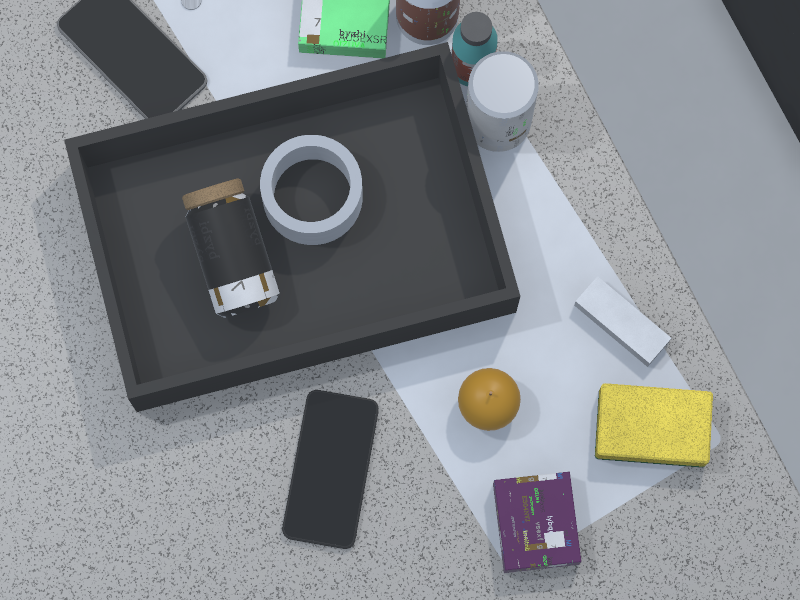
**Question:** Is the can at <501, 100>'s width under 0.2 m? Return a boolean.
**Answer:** true

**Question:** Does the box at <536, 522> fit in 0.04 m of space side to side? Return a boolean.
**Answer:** false

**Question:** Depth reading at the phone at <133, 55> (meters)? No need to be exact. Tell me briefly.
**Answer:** The camera sees the phone at <133, 55> at a depth of 2.3 m.

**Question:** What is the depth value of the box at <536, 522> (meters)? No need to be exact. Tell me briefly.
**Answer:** The box at <536, 522> appears at a camera distance of 2.2 m.

